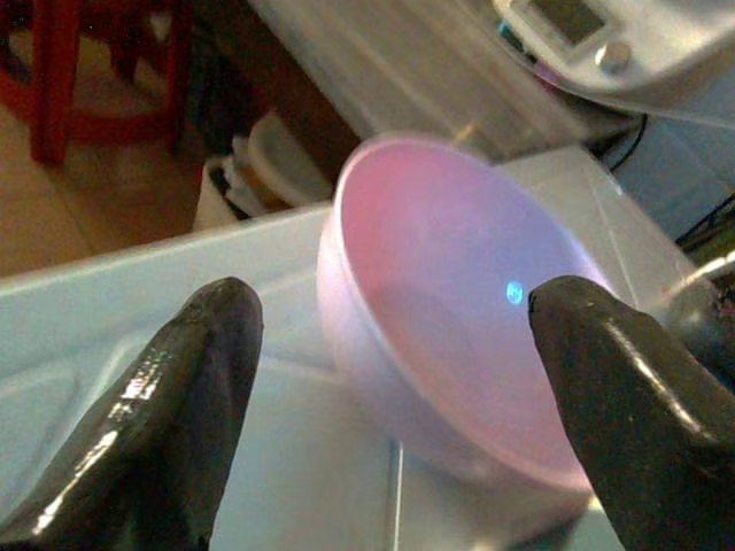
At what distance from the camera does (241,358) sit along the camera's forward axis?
8.6cm

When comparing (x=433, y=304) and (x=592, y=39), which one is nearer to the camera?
(x=433, y=304)

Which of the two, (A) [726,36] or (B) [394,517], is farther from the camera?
(A) [726,36]

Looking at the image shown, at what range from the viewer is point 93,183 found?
0.970 m

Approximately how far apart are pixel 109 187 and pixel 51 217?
131mm

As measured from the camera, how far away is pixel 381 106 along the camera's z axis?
329 mm

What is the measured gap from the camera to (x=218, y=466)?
0.244 ft

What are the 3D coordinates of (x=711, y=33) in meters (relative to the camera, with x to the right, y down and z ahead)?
(0.398, -0.265, 0.529)

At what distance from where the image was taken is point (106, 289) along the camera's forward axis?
0.149 meters

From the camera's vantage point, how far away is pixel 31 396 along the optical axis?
0.123 metres

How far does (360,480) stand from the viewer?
0.528ft

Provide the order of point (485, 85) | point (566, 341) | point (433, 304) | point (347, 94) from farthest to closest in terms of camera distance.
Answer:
point (485, 85) → point (347, 94) → point (433, 304) → point (566, 341)

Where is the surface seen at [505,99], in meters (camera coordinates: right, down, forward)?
(0.144, -0.169, 0.468)

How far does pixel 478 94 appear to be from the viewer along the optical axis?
438mm

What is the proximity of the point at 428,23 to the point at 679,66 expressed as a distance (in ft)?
0.985

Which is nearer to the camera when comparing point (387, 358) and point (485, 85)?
point (387, 358)

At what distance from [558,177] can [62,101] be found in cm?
92.6

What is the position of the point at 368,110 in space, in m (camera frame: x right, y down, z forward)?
(0.003, -0.108, 0.321)

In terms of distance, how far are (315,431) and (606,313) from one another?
4.48 inches

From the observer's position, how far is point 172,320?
0.246 feet

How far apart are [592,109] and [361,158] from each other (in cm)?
53.3

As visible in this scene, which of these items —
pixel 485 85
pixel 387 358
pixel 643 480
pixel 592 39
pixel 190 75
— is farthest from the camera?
pixel 190 75

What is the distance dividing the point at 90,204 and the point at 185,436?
1038 millimetres
